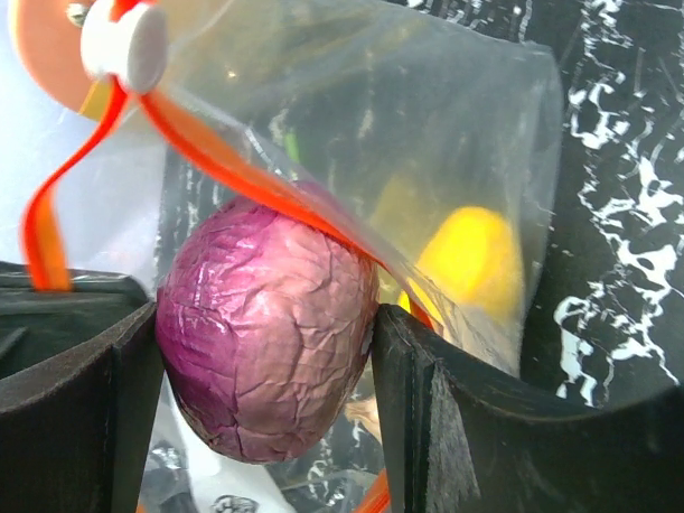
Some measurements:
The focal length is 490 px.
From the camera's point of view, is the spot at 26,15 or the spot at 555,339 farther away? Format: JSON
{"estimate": "spot at 26,15"}
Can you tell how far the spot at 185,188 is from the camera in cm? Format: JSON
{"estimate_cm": 64.4}
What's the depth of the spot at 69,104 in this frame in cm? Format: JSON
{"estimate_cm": 44.1}
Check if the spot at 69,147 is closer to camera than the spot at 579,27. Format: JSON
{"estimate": false}
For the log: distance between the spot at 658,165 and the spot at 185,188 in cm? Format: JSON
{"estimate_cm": 53.1}
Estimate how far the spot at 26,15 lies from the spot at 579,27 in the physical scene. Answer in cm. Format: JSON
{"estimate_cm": 40.6}
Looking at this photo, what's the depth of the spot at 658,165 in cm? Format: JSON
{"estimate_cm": 28.7}
